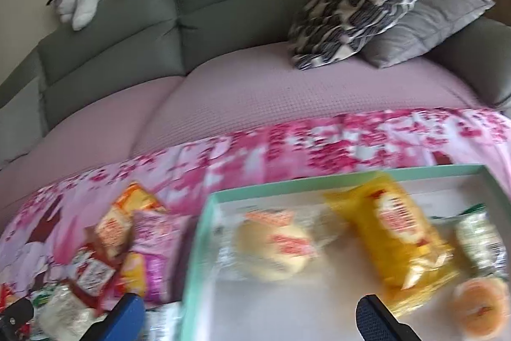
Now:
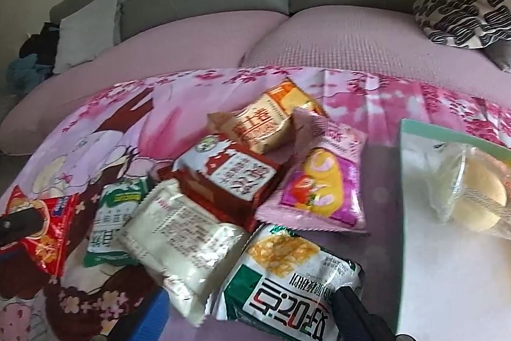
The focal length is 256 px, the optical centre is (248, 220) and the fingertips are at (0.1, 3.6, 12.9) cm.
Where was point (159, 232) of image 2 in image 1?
[54, 315]
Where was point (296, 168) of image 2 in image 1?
[119, 269]
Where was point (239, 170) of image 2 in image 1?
[93, 274]
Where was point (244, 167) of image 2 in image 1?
[96, 271]
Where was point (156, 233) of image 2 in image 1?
[53, 316]
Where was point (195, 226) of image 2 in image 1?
[72, 311]
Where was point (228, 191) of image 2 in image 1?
[85, 291]
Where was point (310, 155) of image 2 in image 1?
[126, 258]
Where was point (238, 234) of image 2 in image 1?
[94, 314]
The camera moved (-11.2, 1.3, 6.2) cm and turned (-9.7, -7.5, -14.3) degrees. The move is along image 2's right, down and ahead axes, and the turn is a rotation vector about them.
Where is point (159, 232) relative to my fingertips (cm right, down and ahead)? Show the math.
Same point in image 1: (54, 315)
Lens distortion: too large to triangulate
Estimated depth ≈ 13.6 cm
Right of the camera ≈ -5.0 cm
Down from the camera ≈ 0.7 cm
From the fingertips = (right, down, depth) - fingertips = (-5.0, 0.7, 13.6) - (0.1, 3.6, 12.9) = (-5.1, -2.9, 0.7) cm
Would closing now pinch that exact spot? no
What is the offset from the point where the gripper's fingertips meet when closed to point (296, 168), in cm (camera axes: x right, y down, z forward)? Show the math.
Same point in image 1: (119, 269)
Lens distortion: too large to triangulate
Estimated depth ≈ 14.7 cm
Right of the camera = (x - centre x) · depth / focal length = (296 - 248) · 14.7 / 256 = 2.8 cm
Down from the camera = (y - centre y) · depth / focal length = (168 - 220) · 14.7 / 256 = -3.0 cm
From the fingertips = (right, down, depth) - fingertips = (2.8, -3.0, 14.7) - (0.1, 3.6, 12.9) = (2.7, -6.6, 1.8) cm
Would closing now pinch that exact spot? no
